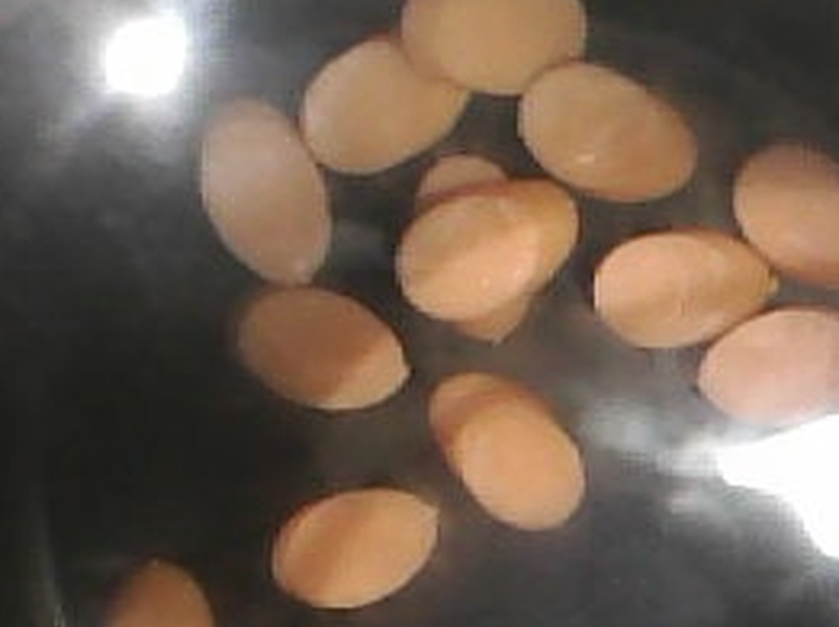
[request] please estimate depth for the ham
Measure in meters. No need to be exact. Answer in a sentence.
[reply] Along the camera's viewing axis, the ham is 0.22 m out.
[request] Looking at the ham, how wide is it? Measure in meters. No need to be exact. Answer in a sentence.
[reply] Measured across, the ham comes to 0.02 m.
